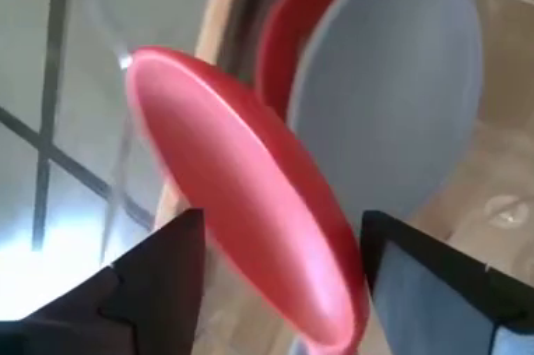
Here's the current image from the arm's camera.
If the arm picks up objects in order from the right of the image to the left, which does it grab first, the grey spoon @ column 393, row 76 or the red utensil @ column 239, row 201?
the grey spoon
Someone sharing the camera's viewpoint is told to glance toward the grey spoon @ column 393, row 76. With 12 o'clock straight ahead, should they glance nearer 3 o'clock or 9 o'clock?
3 o'clock
